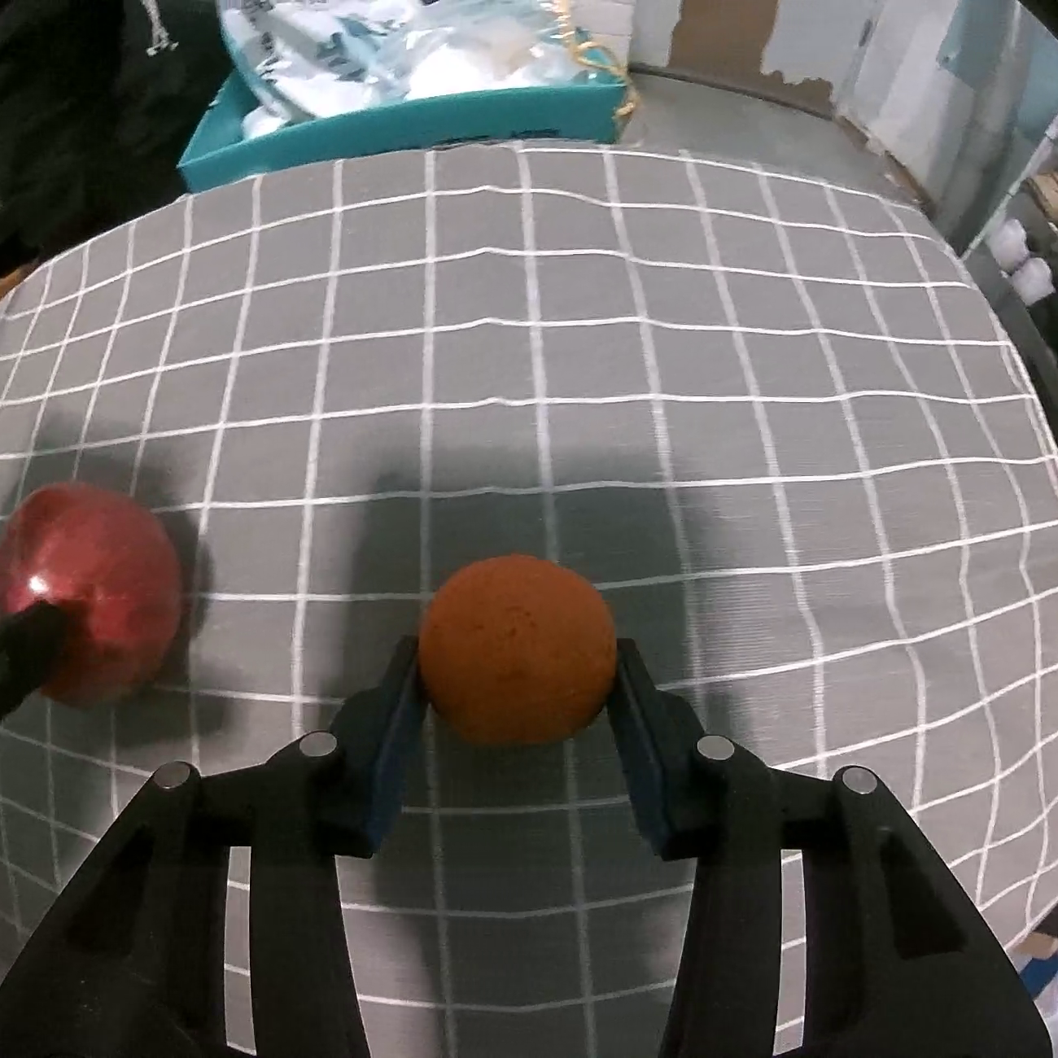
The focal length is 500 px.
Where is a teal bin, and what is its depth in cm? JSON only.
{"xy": [218, 155], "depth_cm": 25.7}
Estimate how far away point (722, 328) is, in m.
0.180
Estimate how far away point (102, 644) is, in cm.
10.9
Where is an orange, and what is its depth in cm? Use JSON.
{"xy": [517, 637], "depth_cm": 9.6}
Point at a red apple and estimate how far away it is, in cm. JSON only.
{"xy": [123, 582], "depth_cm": 11.5}
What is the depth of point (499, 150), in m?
0.186
